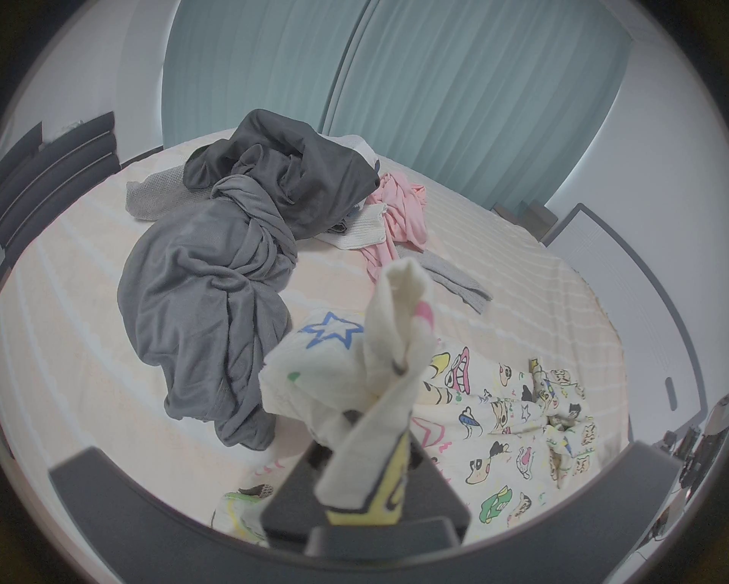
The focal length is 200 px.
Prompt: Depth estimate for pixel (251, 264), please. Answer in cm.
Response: The depth is 15.8 cm.

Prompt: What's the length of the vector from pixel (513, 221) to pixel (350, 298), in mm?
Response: Approximately 1610 mm.

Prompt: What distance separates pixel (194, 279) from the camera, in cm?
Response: 11.2 cm, roughly.

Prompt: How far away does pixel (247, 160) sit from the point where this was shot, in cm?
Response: 17.5 cm or so.

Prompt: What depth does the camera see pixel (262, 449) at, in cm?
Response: Looks like 11.5 cm.

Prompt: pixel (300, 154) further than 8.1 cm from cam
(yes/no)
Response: yes

